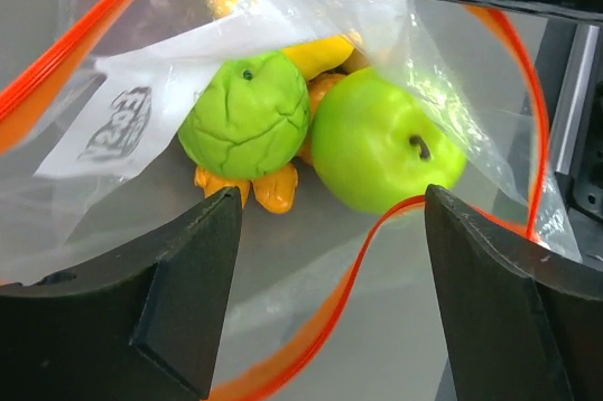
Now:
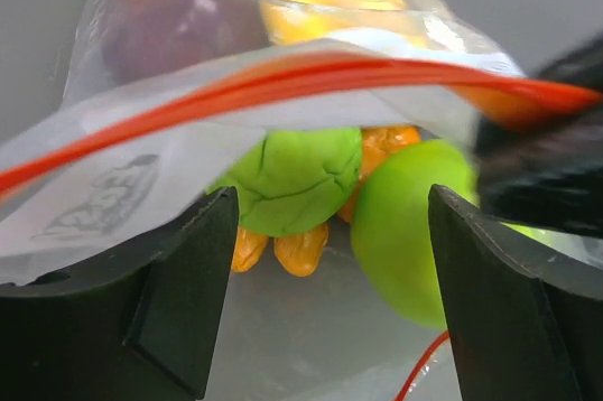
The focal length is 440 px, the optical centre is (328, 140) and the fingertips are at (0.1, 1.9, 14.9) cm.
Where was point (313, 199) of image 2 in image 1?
[273, 138]
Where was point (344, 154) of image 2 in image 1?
[292, 98]
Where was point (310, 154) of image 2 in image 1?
[263, 100]
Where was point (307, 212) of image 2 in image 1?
[272, 150]
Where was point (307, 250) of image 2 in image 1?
[282, 190]
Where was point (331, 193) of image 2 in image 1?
[288, 131]
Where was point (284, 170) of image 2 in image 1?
[246, 118]
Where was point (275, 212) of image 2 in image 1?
[245, 155]
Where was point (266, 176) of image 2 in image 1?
[233, 125]
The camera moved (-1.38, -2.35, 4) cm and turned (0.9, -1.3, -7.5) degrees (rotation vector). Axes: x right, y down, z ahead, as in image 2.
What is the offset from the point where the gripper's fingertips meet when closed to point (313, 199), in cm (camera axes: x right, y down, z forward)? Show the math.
In image 1: (273, 138)
Lens distortion: small
With the camera's turn undone = (273, 138) rotated by (-0.9, 1.3, 7.5) degrees = (283, 138)
Shift in y = 138 − 199 = -61 px
Pixels from centre = 138 − 140 = -2 px
Depth = (focal length × move down − pixels from centre × move ahead) / shift = (440 × (-2.35) − (-2) × 4) / (-61) = (-1034 − (-8)) / (-61) = -1026 / (-61) = 16.8 cm
Right of the camera = (x − centre x) × depth / focal length = (313 − 328) × 16.8 / 440 = -0.6 cm
Down from the camera = (y − centre y) × depth / focal length = (199 − 140) × 16.8 / 440 = 2.3 cm
From the fingertips = (right, down, depth) − fingertips = (-0.6, 2.3, 16.8) − (0.1, 1.9, 14.9) = (-0.7, 0.4, 1.9) cm
Between the fingers? maybe
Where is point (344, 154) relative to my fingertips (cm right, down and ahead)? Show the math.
In image 1: (292, 98)
Lens distortion: small
With the camera's turn undone = (292, 98) rotated by (-0.9, 1.3, 7.5) degrees = (307, 101)
Shift in y = 101 − 154 = -53 px
Pixels from centre = 101 − 140 = -39 px
Depth = (focal length × move down − pixels from centre × move ahead) / shift = (440 × (-2.35) − (-39) × 4) / (-53) = (-1034 − (-156)) / (-53) = -878 / (-53) = 16.6 cm
Right of the camera = (x − centre x) × depth / focal length = (344 − 328) × 16.6 / 440 = 0.6 cm
Down from the camera = (y − centre y) × depth / focal length = (154 − 140) × 16.6 / 440 = 0.5 cm
From the fingertips = (right, down, depth) − fingertips = (0.6, 0.5, 16.6) − (0.1, 1.9, 14.9) = (0.5, -1.4, 1.7) cm
Between the fingers? no
